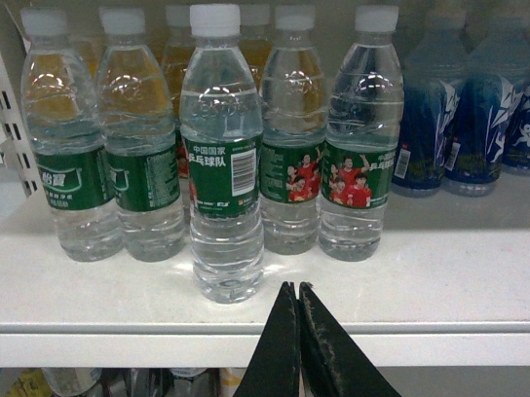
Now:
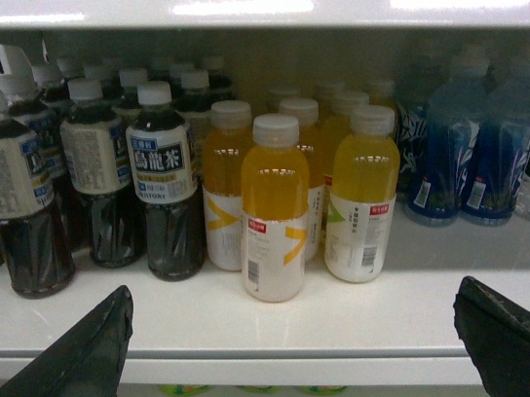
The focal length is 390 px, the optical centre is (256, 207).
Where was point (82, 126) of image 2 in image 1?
hidden
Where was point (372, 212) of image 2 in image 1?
hidden
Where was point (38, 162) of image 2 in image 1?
hidden
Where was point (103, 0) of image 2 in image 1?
[162, 344]
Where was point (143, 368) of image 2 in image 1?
out of view
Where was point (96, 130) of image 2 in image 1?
hidden
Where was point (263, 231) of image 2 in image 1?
out of view
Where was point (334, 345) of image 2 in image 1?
out of view
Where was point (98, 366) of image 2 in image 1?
on the gripper
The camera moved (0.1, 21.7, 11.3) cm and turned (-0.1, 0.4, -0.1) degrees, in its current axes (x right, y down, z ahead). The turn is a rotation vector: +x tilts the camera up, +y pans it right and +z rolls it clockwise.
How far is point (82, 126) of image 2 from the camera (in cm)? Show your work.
Same point in image 1: hidden, so can't triangulate
Estimated depth ≈ 36.6 cm
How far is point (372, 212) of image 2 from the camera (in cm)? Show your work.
Same point in image 1: hidden, so can't triangulate
Estimated depth ≈ 37.7 cm
